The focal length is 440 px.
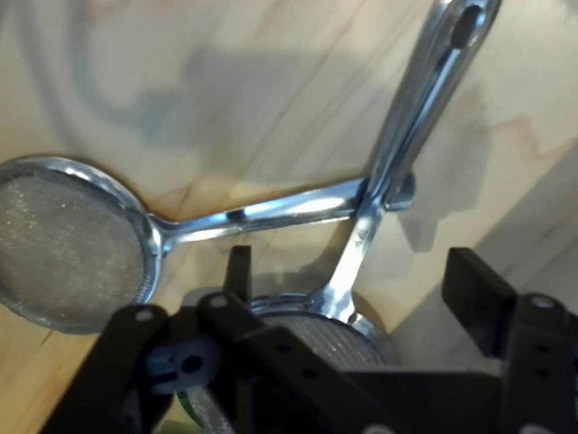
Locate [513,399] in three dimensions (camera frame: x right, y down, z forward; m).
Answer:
(0.039, 0.032, 0.078)

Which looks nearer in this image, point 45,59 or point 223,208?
point 45,59

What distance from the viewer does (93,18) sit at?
0.452 feet

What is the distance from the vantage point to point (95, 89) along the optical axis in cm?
14.7

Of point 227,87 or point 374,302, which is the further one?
point 374,302

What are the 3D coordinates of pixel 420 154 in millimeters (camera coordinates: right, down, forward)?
(48, -23, 167)

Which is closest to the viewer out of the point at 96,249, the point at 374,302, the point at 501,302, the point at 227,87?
the point at 501,302

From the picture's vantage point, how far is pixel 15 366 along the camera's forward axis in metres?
0.197

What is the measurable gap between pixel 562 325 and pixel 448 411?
0.154 feet

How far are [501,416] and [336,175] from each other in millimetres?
107

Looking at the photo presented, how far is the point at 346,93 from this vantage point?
0.155 meters

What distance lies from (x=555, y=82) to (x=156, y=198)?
14.9cm

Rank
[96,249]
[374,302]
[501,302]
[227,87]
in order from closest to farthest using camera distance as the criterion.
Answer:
[501,302] < [227,87] < [96,249] < [374,302]

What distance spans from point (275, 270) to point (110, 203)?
2.79 inches

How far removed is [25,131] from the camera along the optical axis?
151 millimetres

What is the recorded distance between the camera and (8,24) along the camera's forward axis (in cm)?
13.7

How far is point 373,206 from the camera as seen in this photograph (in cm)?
17.3

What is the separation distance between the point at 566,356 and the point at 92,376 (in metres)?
0.098

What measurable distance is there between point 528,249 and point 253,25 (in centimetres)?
14.2

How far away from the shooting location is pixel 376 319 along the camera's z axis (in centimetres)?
19.7

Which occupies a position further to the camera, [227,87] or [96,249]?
[96,249]

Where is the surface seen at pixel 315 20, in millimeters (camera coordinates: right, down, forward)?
(8, -63, 143)

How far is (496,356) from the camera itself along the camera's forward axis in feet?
0.442
